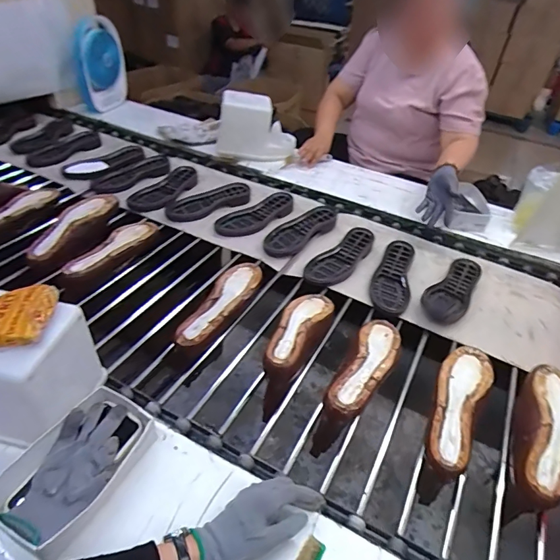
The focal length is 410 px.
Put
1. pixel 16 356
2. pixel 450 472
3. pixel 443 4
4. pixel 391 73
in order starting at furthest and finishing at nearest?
pixel 391 73
pixel 443 4
pixel 450 472
pixel 16 356

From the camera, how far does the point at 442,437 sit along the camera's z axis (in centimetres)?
62.3

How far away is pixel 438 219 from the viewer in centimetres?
109.4

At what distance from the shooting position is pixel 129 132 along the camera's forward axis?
1490mm

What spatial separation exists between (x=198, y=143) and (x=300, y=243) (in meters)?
0.700

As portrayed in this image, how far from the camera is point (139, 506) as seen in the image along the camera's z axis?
0.530 m

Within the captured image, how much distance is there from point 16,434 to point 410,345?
720 millimetres

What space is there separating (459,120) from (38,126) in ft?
4.807

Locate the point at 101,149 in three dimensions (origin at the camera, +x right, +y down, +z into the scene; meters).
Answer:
(-0.603, -0.440, 1.383)

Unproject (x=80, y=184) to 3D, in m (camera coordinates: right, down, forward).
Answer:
(-0.587, -0.281, 1.200)

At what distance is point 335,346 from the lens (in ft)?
3.412

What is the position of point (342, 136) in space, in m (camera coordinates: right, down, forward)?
(0.254, -0.581, 1.651)

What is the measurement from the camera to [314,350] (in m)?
0.760

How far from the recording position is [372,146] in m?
1.461

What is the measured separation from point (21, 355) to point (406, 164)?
1.365 meters

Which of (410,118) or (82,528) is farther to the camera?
(410,118)

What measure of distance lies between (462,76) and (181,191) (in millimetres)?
920

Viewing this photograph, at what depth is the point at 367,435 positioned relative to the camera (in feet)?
2.769

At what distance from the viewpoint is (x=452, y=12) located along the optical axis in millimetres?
1284

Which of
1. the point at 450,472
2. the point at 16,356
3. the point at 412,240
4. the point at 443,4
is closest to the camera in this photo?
the point at 16,356

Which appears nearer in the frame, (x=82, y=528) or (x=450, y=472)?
(x=82, y=528)

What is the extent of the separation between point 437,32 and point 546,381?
1218mm

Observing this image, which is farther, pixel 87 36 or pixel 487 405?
pixel 87 36
